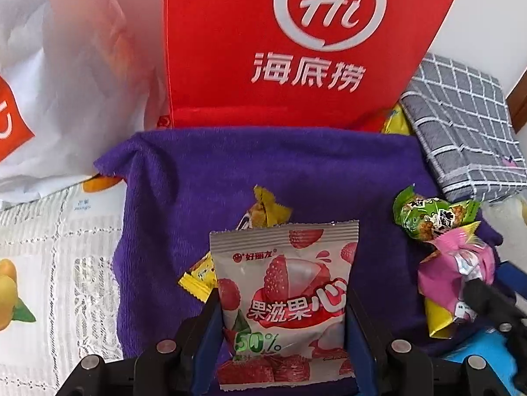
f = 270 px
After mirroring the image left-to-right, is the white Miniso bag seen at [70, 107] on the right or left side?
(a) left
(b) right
b
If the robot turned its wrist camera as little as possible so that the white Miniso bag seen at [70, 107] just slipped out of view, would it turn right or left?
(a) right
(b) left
a
